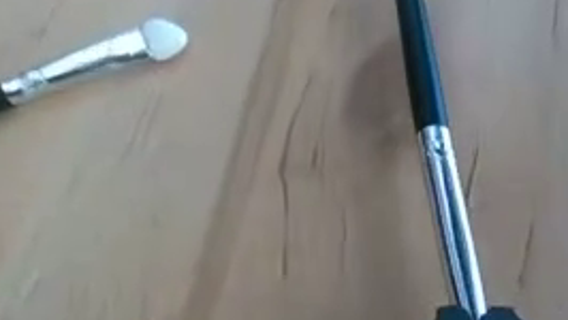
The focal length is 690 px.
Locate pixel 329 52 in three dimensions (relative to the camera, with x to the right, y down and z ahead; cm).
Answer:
(1.1, -2.4, 15.6)

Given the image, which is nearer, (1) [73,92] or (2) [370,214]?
(2) [370,214]

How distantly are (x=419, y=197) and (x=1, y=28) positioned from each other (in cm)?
10.7

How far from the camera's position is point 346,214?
13.1 cm

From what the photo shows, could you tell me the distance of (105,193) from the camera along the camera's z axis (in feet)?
0.472

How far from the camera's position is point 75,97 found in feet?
0.526

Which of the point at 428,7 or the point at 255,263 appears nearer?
the point at 255,263

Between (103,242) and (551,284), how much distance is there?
0.083 meters

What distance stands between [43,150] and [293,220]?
55 millimetres

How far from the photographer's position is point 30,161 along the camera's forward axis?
0.152 metres

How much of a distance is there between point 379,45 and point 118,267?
0.071 meters

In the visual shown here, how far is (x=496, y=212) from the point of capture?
0.125 m

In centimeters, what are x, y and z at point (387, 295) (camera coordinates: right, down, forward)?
(1.8, 2.4, 12.0)

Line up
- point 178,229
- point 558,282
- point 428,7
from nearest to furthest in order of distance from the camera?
point 558,282 → point 178,229 → point 428,7

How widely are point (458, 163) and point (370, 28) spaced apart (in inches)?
1.63

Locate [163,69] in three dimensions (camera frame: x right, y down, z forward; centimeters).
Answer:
(-2.5, -1.9, 16.1)

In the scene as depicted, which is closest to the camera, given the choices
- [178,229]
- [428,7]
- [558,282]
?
[558,282]

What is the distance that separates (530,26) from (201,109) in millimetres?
74

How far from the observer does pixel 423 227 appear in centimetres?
12.6

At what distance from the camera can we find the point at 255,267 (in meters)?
0.128

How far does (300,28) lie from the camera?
0.161 metres

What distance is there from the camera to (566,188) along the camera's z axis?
0.125 m
